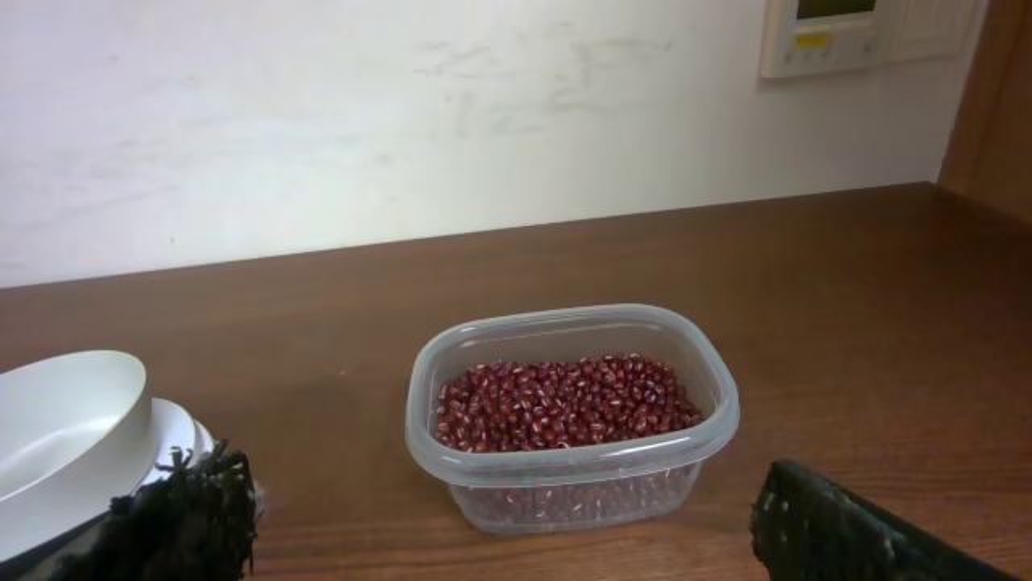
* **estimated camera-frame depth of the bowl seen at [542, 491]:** 9.5 inches
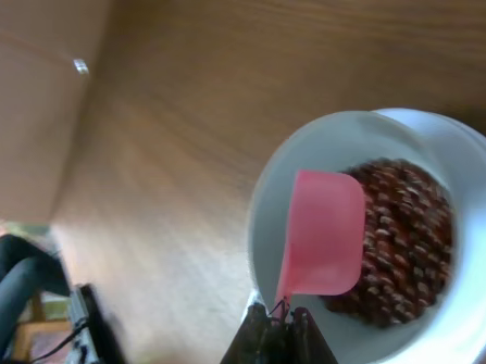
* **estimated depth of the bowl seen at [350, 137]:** 7.6 inches
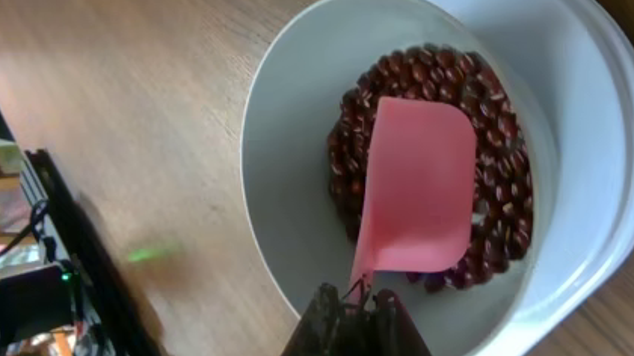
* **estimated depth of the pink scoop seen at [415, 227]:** 4.6 inches
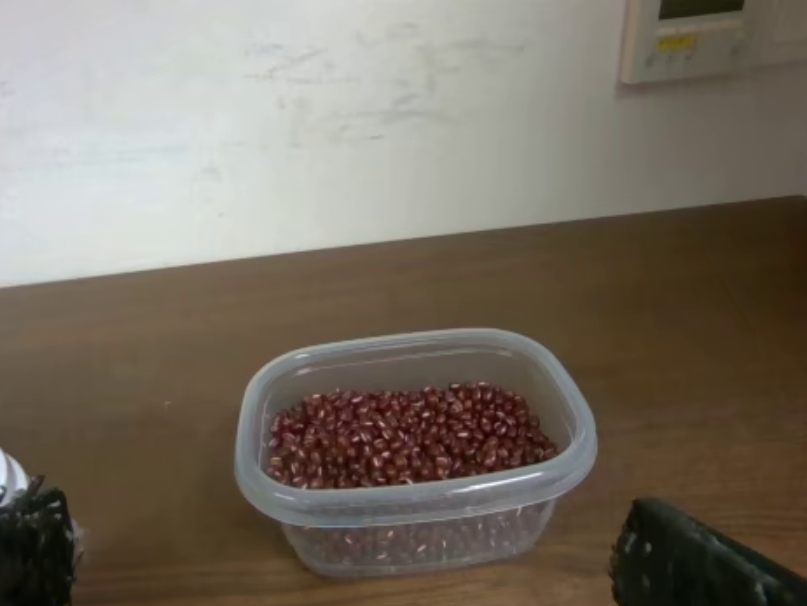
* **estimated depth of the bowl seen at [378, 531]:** 9.5 inches
